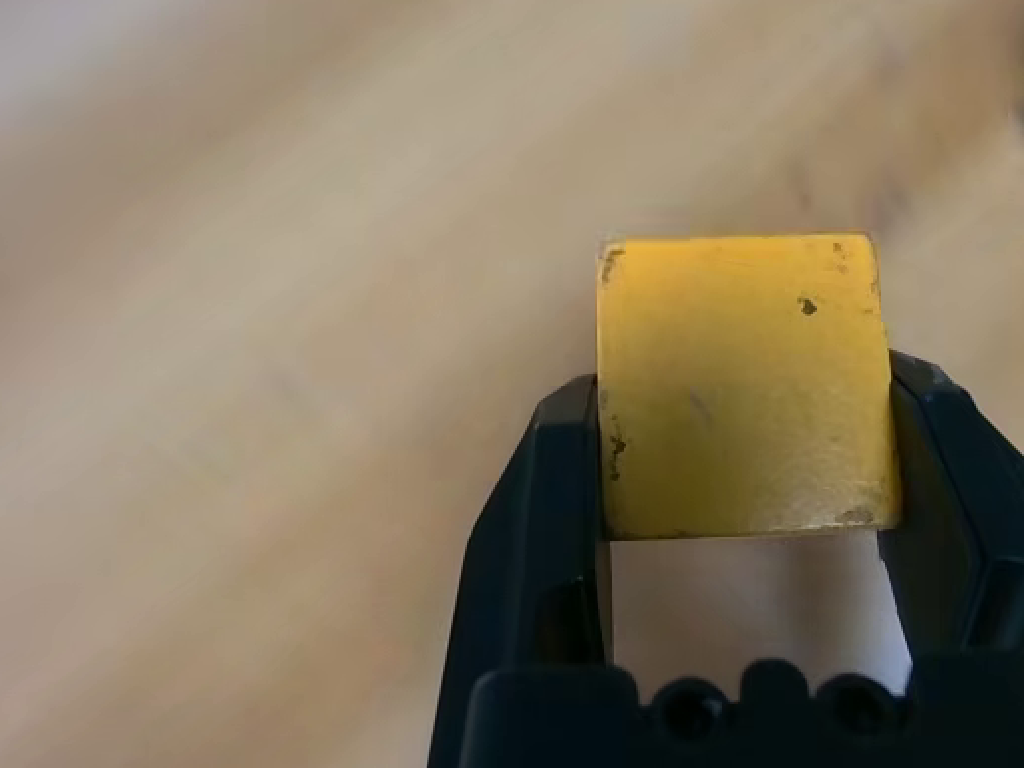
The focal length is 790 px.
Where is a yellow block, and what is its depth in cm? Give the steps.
Position in the image: (742, 369)
Edge pixels: (740, 237), (751, 533)
Size in the image = √((751 − 740)² + (533 − 237)²) = 296 px
Real size ≈ 4.0 cm
Depth = focal length × real size / size in the image = 790 × 4.0 / 296 = 10.7 cm
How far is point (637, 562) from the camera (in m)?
0.165
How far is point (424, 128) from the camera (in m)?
0.214
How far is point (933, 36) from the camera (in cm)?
20.5
